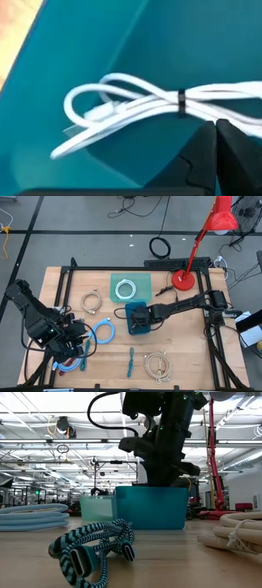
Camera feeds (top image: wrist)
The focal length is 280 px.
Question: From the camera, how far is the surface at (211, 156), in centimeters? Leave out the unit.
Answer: 7.1

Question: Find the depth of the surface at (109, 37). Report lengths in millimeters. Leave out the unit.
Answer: 153

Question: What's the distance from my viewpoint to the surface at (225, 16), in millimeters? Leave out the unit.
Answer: 142

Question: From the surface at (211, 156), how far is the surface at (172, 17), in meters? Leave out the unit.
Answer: 0.101

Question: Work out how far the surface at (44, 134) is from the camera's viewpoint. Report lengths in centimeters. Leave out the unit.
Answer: 15.0

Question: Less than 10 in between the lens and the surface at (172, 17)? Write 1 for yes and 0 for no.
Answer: 1

